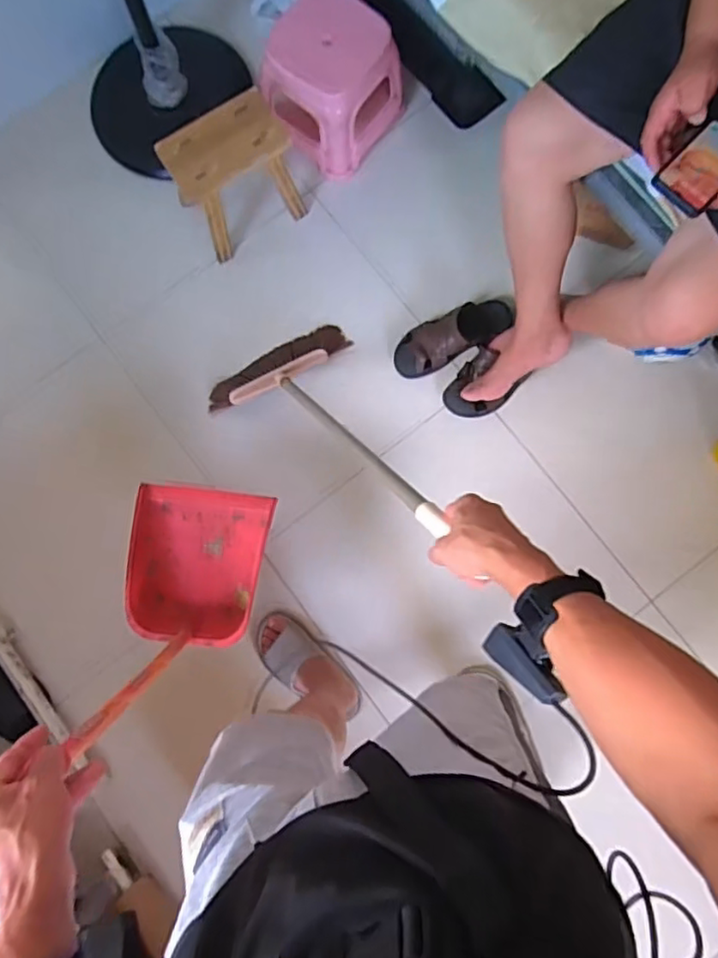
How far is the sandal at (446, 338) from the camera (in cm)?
133.8
